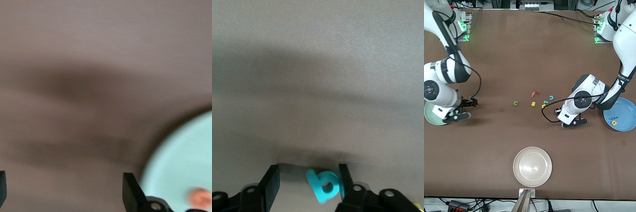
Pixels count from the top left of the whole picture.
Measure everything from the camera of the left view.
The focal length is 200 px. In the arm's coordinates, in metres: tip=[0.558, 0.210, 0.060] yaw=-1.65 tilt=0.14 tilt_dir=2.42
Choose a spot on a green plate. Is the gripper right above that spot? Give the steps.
Green plate: pixel (201, 149)
Spot straight below the gripper: (73, 143)
Error right in the image: about 0.138 m
Error up in the image: about -0.002 m
Image right, in the arm's axes = (cos(yaw), sin(yaw)) = (cos(-1.65), sin(-1.65)) = (-0.079, -0.997)
Image up, in the arm's axes = (-sin(yaw), cos(yaw)) = (0.997, -0.079)
Move = error right * image right + error up * image up = 0.138 * (-0.079, -0.997) + (-0.002) * (0.997, -0.079) = (-0.013, -0.137) m
Goal = tip + move = (0.558, 0.210) + (-0.013, -0.137) = (0.545, 0.073) m
Distance to move = sqrt((-0.013)^2 + (-0.137)^2) = 0.138 m
Lined up (within 0.02 m)? 0.138 >= 0.02, so no
